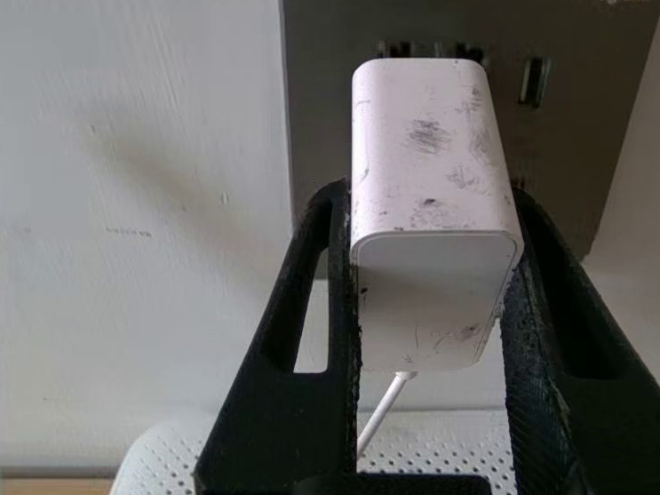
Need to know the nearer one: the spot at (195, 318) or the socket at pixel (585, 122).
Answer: It looks like the socket at pixel (585, 122) is nearer.
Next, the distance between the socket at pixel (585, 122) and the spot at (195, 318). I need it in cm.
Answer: It's about 13.3 centimeters.
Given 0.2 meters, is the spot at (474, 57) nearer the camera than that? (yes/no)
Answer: Yes.
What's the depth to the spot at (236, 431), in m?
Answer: Close to 0.075 meters.
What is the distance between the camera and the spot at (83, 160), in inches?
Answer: The camera is 6.5 inches from the spot at (83, 160).
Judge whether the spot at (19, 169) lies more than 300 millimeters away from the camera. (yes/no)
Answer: No.
